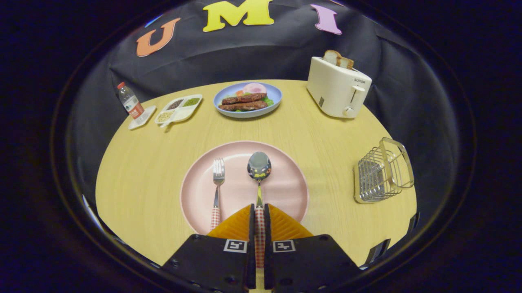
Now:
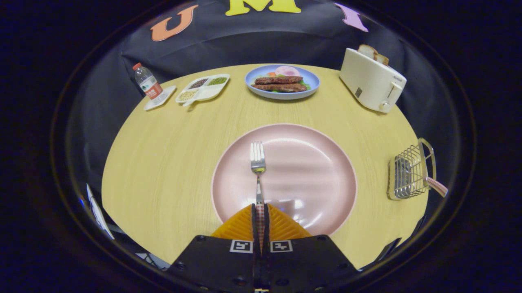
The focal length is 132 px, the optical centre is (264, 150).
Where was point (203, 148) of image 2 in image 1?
[177, 165]
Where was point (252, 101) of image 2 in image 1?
[219, 121]
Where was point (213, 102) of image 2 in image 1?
[186, 123]
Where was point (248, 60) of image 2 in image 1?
[221, 79]
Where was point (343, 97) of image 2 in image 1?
[307, 107]
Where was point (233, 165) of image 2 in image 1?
[199, 178]
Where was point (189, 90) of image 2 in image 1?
[166, 111]
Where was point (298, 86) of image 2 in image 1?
[258, 103]
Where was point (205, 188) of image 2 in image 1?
[179, 198]
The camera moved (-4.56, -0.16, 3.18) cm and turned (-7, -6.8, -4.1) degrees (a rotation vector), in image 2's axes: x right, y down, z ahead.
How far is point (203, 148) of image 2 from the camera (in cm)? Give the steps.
In image 1: (177, 165)
Lens distortion: too large to triangulate
Estimated depth: about 22.9 cm
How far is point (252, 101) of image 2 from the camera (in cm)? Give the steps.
In image 1: (219, 121)
Lens distortion: too large to triangulate
Estimated depth: about 29.9 cm
